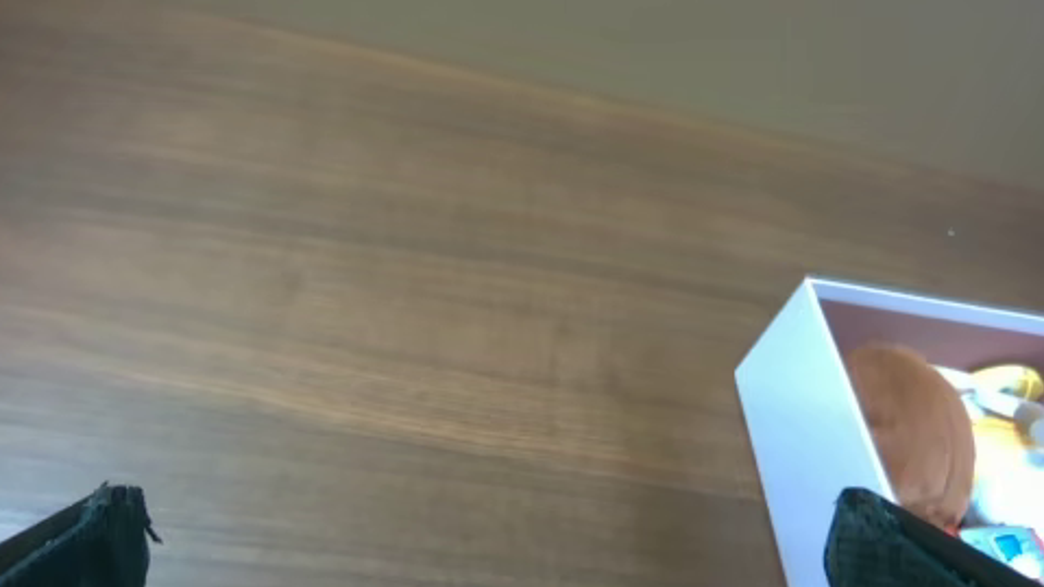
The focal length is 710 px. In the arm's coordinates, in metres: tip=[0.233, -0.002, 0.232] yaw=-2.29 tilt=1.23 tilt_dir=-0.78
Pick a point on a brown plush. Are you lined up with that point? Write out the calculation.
Brown plush: pixel (909, 400)
Where the gripper would land if lowered straight down: below the picture
Gap right in the picture ~ 0.249 m
Gap up in the picture ~ 0.162 m
Picture right, in the arm's axes = (cos(yaw), sin(yaw)) = (cos(-2.29), sin(-2.29)) = (-0.659, -0.752)
Picture up, in the arm's axes = (-sin(yaw), cos(yaw)) = (0.752, -0.659)
Move = gap right * picture right + gap up * picture up = 0.249 * (-0.659, -0.752) + 0.162 * (0.752, -0.659) = (-0.042, -0.294) m
Goal = tip + move = (0.233, -0.002) + (-0.042, -0.294) = (0.191, -0.296) m
Length of the move = sqrt((-0.042)**2 + (-0.294)**2) = 0.297 m
Lined up (within 0.02 m)? 0.297 >= 0.02, so no
